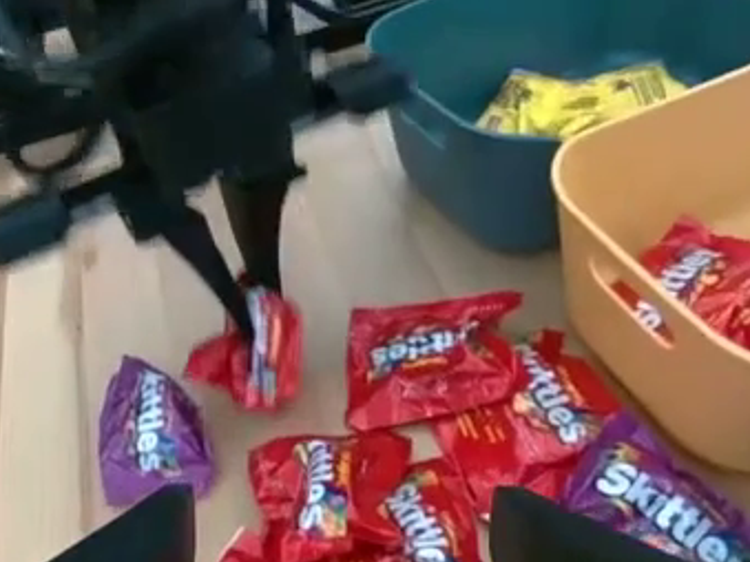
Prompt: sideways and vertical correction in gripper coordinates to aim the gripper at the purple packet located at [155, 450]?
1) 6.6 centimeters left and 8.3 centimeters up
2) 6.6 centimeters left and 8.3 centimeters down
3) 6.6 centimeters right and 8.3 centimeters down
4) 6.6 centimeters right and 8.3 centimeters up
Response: 2

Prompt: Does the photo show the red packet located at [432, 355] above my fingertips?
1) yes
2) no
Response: 1

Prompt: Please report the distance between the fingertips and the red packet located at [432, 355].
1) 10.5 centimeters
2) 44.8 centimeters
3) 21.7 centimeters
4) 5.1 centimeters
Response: 3

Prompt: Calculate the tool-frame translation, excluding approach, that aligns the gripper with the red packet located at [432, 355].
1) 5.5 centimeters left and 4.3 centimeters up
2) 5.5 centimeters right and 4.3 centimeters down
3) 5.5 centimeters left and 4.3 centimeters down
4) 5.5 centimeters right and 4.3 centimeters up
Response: 2

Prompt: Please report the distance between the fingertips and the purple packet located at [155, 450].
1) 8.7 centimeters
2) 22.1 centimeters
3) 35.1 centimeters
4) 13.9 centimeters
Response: 2

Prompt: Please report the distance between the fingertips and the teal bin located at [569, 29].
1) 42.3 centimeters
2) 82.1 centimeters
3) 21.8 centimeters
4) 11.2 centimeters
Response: 1

